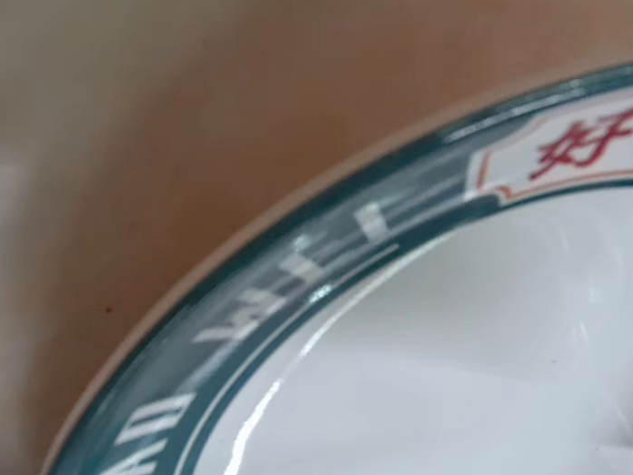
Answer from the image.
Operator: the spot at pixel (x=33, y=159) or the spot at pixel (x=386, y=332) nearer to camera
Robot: The spot at pixel (x=33, y=159).
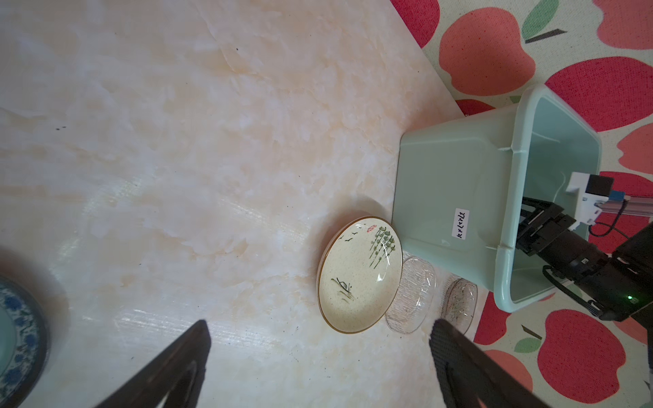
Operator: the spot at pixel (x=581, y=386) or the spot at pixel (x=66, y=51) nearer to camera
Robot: The spot at pixel (x=66, y=51).
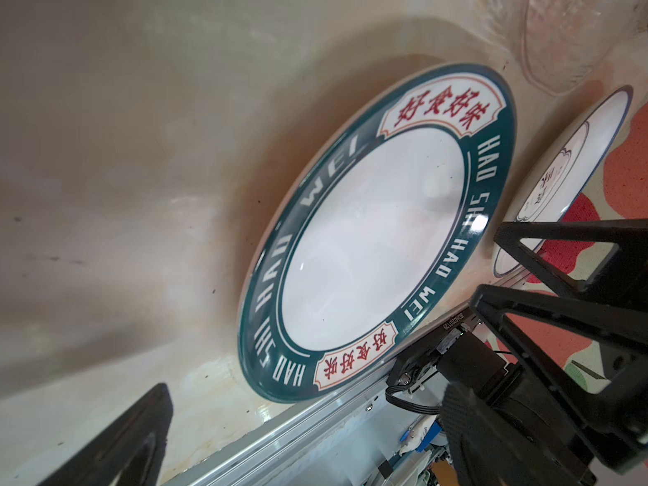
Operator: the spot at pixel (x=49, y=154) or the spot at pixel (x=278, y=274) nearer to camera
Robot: The spot at pixel (x=49, y=154).
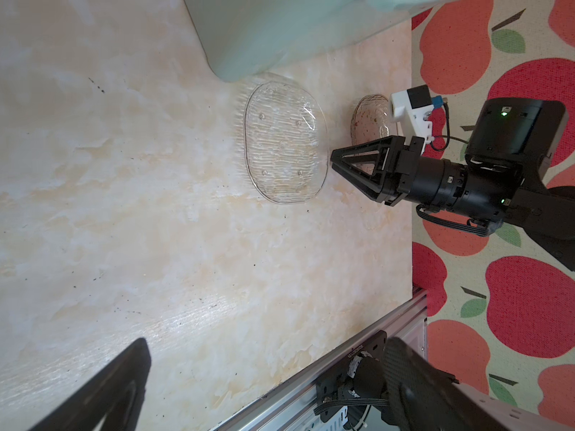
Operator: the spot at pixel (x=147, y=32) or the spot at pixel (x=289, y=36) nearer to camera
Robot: The spot at pixel (x=289, y=36).
